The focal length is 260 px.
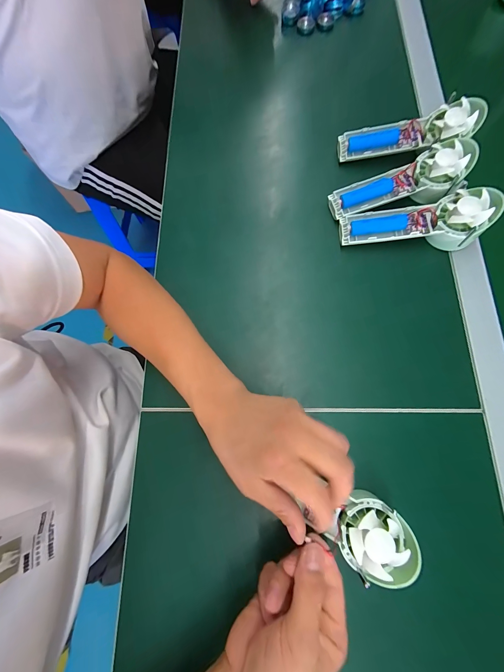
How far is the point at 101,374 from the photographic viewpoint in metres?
0.346

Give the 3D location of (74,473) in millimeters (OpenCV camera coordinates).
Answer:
(-171, 133, 253)

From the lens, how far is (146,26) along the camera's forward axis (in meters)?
0.499

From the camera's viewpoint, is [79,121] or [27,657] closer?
[27,657]

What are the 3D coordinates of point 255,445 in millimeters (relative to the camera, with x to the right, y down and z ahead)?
(3, 84, 202)

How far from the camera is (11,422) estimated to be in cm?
18.7

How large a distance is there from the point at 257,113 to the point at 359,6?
10.25 inches

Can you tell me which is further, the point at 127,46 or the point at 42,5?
the point at 127,46

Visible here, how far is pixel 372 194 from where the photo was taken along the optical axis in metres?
0.349

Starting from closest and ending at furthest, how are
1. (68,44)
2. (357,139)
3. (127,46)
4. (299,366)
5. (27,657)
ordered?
(27,657)
(299,366)
(357,139)
(68,44)
(127,46)

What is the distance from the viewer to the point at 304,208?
0.373 meters

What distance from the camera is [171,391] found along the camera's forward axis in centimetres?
31.2

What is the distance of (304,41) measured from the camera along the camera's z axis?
478mm

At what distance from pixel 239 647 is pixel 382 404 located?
25.2 cm

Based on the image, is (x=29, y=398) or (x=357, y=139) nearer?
(x=29, y=398)

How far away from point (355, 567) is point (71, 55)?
807mm

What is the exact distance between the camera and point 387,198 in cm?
35.1

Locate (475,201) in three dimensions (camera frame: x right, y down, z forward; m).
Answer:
(0.263, -0.159, 0.309)

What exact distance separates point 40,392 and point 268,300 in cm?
25.5

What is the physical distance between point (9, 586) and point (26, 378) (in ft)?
0.477

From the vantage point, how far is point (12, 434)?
190 mm

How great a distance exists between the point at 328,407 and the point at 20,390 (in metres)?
0.287

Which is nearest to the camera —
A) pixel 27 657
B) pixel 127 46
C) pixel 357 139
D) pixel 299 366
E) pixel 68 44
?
pixel 27 657
